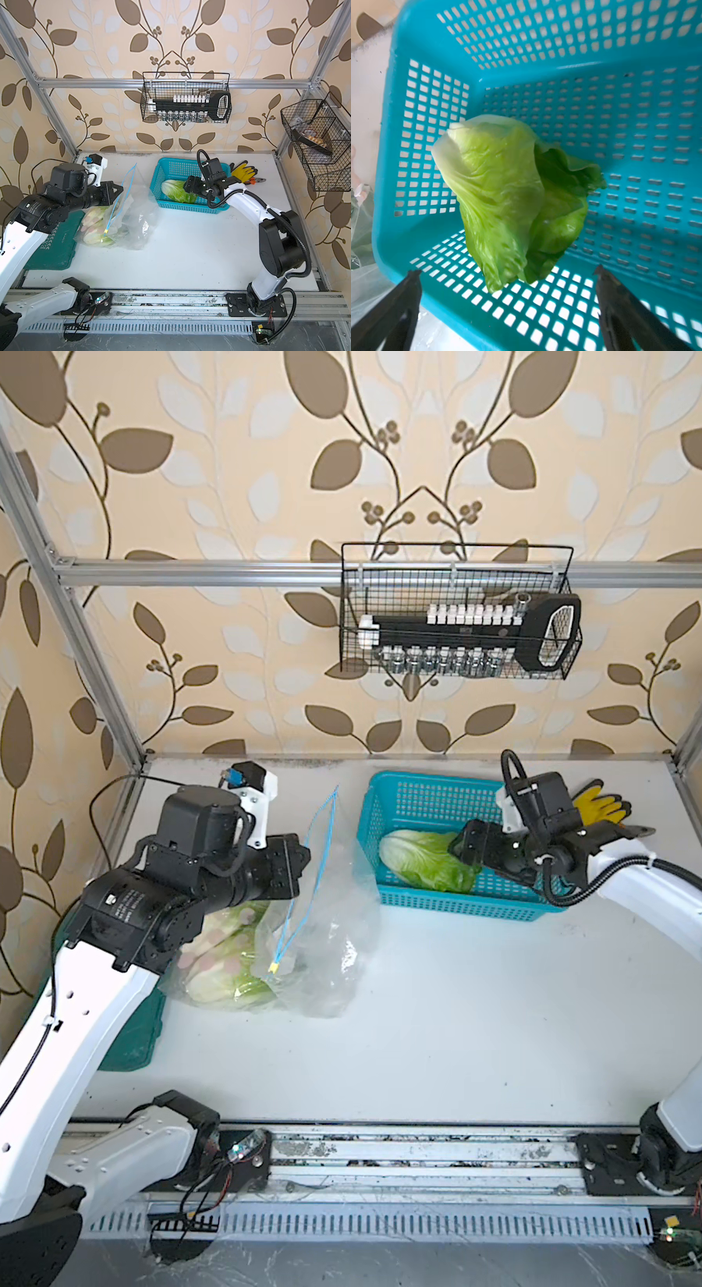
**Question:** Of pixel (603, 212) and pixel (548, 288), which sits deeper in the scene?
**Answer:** Pixel (603, 212).

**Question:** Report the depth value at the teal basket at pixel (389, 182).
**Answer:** Approximately 202 mm.

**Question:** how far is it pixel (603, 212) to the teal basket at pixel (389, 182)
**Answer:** Approximately 229 mm.

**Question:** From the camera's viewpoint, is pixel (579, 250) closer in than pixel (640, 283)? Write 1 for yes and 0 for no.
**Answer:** 0

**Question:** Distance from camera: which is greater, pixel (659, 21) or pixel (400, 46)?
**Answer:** Pixel (400, 46).

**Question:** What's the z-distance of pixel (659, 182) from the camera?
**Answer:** Approximately 187 mm.

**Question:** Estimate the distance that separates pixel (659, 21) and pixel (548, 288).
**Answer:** Approximately 221 mm.

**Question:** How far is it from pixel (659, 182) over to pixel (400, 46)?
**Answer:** Approximately 285 mm.

